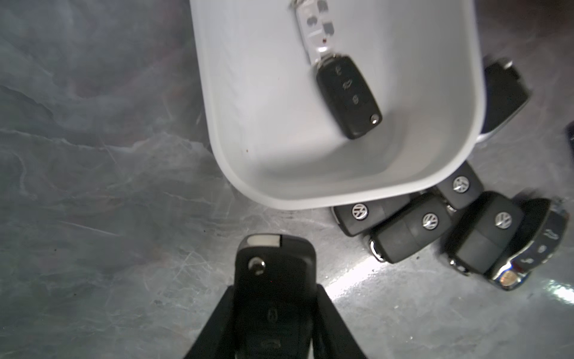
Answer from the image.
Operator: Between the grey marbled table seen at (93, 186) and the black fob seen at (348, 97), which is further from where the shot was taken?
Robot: The grey marbled table
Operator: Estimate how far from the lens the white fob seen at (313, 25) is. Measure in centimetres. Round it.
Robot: 18 cm
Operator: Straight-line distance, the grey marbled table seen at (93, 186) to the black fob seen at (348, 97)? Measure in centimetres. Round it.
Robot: 24 cm
